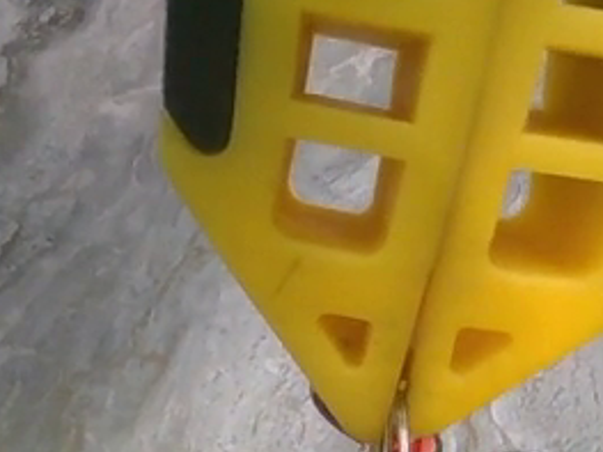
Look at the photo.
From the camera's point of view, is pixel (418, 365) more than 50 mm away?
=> Yes.
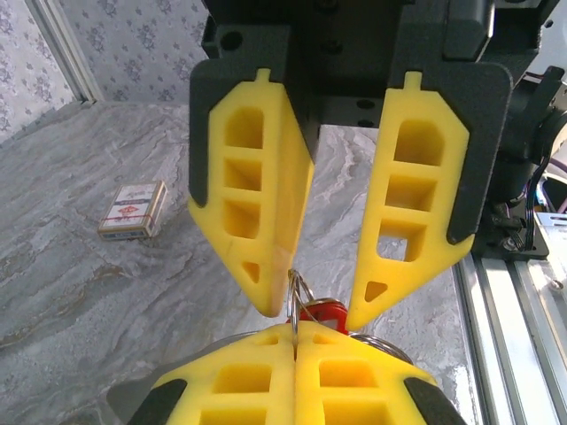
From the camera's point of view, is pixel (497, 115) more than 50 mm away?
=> Yes.
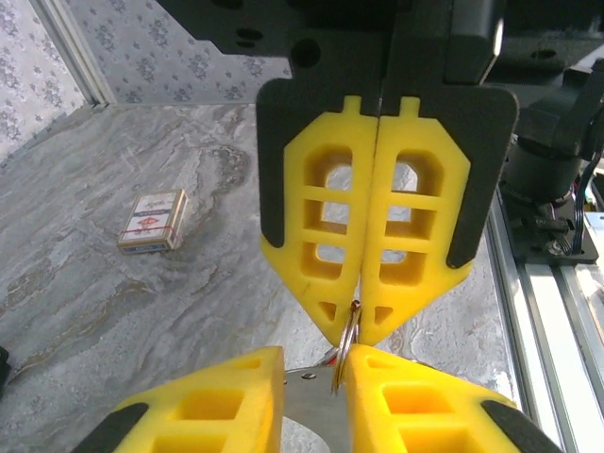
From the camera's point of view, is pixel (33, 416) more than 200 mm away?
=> Yes.
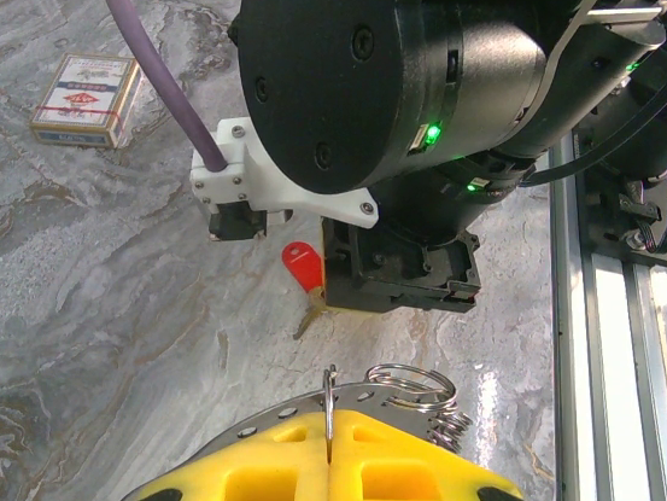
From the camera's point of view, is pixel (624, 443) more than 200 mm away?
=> Yes.
